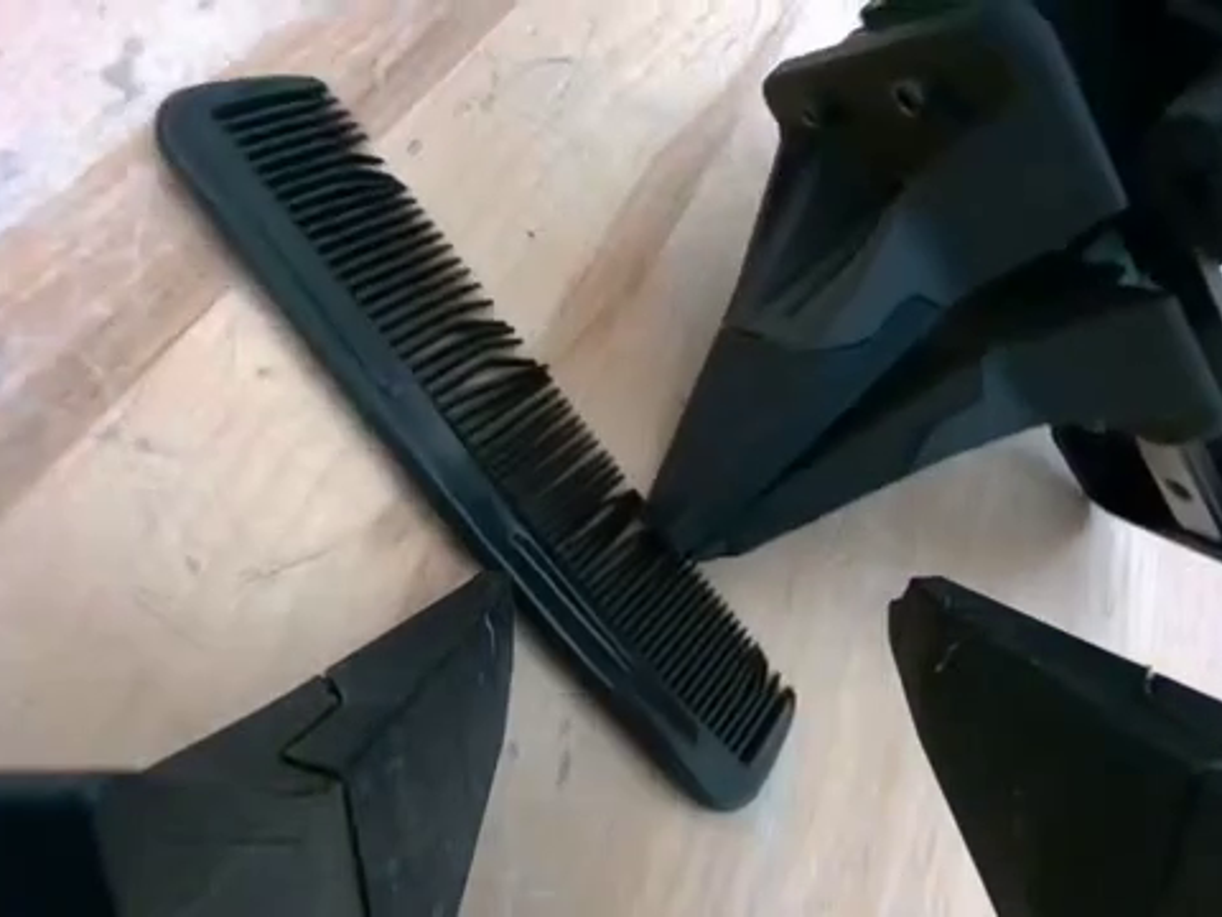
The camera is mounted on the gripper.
- Along its longest axis, how long is the black comb @ column 324, row 225?
- 12.7 centimetres
